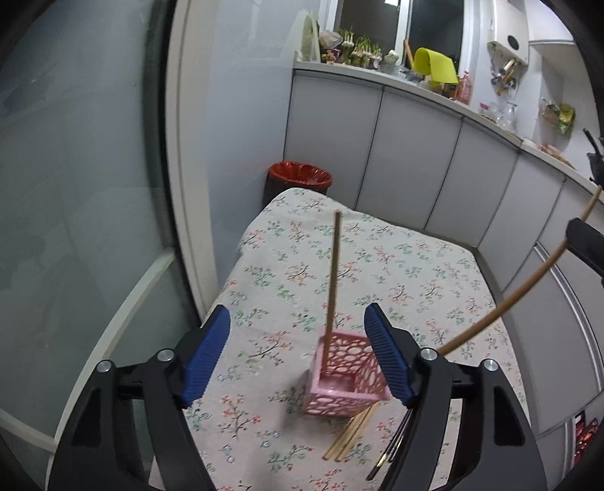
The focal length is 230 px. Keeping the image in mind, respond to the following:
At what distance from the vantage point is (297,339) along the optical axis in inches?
12.71

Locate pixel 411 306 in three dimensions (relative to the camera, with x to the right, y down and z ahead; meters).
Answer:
(0.215, 0.109, 0.395)

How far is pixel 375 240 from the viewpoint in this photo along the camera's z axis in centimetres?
54.2

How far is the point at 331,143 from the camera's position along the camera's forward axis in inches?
38.55

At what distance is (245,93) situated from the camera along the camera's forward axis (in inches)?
20.38

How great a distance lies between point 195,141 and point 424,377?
269 millimetres

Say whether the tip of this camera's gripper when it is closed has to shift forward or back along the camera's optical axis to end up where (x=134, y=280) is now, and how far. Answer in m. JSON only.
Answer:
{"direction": "forward", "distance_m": 0.062}

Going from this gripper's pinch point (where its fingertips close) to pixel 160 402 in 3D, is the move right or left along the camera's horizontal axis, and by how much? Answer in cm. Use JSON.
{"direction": "left", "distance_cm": 4.0}

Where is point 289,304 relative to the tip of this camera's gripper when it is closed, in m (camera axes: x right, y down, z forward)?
(-0.013, 0.054, 0.239)

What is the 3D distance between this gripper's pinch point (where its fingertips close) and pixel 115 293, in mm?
173

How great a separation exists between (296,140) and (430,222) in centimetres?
80.0

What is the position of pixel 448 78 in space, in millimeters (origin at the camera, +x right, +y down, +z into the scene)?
(824, -935, 803)

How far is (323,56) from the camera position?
3.566 feet

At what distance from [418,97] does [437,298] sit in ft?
2.831

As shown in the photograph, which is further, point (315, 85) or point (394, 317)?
point (315, 85)

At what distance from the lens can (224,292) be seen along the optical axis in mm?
349

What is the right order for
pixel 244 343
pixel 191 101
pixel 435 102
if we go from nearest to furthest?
pixel 191 101 → pixel 244 343 → pixel 435 102

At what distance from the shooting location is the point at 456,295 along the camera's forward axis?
42.6 centimetres

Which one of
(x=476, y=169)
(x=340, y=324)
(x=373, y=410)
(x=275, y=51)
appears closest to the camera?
(x=373, y=410)

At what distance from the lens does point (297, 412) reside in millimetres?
236

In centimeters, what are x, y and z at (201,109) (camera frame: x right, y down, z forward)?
(-10.3, -14.9, 20.0)

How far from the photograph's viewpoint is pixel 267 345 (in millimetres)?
308

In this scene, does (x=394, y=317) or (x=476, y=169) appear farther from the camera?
(x=476, y=169)

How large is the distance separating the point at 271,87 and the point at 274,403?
87.4cm

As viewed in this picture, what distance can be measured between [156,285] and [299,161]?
38.53 inches

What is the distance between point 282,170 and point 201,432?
944mm

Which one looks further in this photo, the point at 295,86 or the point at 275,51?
the point at 295,86
